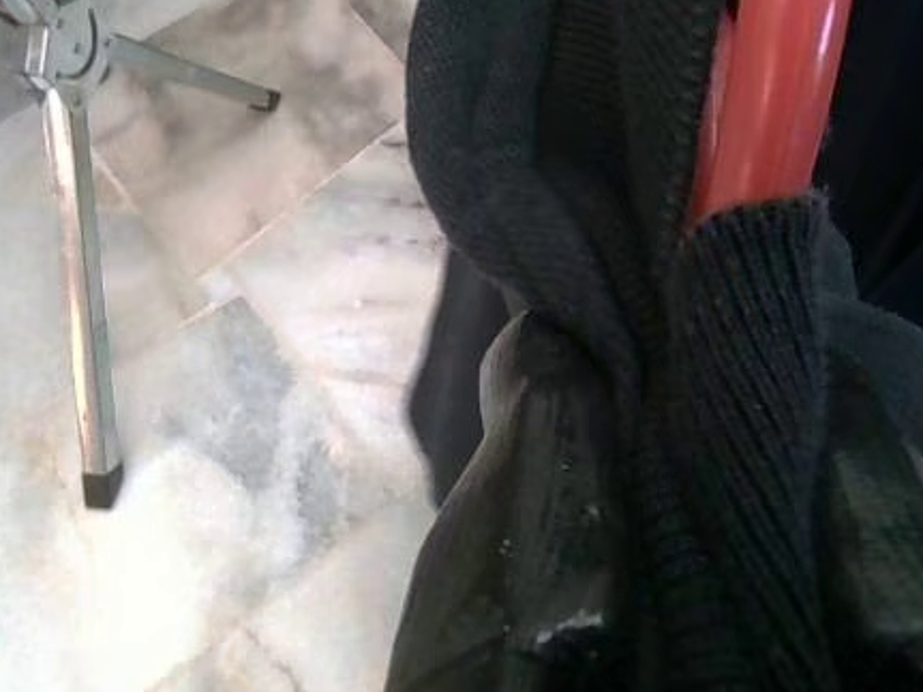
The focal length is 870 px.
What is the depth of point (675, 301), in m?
0.07
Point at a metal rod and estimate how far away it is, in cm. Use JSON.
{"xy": [63, 110], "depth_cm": 65.8}
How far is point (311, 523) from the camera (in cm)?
75.7
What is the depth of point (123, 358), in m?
0.82
